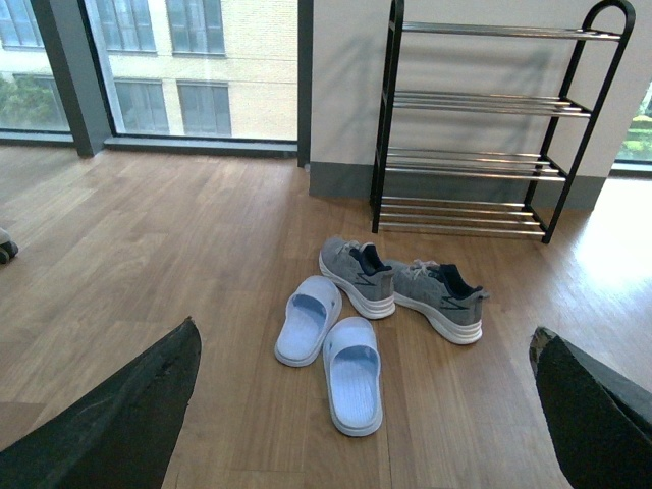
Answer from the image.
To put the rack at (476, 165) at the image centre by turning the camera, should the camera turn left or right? right
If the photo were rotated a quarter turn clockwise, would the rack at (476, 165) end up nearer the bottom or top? bottom
